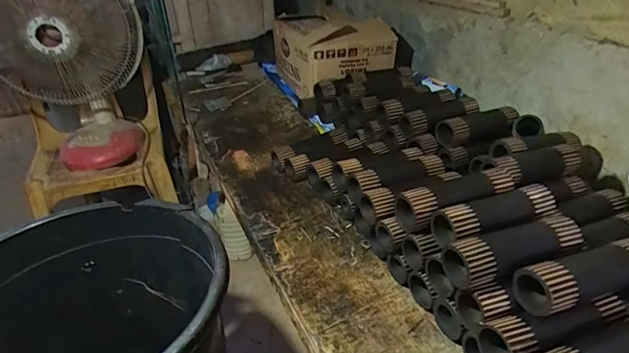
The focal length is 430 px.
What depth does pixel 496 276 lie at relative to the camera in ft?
1.631

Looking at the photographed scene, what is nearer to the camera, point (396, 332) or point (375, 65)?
point (396, 332)

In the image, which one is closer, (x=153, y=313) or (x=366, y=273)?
(x=366, y=273)

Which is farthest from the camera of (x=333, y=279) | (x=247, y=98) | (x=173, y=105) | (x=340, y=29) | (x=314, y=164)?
(x=173, y=105)

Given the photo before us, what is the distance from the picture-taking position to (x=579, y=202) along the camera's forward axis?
682 millimetres

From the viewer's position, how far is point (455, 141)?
31.62 inches

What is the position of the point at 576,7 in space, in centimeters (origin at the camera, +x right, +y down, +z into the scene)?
(54.2, -35.0, 88.1)

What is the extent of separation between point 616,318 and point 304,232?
0.453 metres

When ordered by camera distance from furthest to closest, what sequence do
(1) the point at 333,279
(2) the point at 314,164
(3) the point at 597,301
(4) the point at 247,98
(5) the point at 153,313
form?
(4) the point at 247,98
(5) the point at 153,313
(2) the point at 314,164
(1) the point at 333,279
(3) the point at 597,301

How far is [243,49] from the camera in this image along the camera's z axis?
1.539 metres

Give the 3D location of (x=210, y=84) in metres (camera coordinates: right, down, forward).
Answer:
(-0.331, -0.293, 1.362)

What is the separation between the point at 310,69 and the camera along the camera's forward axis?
1156 mm

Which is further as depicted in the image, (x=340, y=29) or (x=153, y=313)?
(x=340, y=29)

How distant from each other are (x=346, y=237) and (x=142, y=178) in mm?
714

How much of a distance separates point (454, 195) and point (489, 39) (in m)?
0.625

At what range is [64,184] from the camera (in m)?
1.161

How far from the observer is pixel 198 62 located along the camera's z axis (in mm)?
1469

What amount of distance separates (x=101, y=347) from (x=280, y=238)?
50.5 cm

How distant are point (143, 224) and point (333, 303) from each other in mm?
444

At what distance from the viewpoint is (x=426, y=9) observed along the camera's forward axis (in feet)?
4.063

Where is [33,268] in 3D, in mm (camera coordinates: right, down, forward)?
(-523, 171, 793)

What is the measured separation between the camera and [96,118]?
1337 mm

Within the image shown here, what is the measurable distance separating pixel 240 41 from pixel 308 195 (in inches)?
36.39
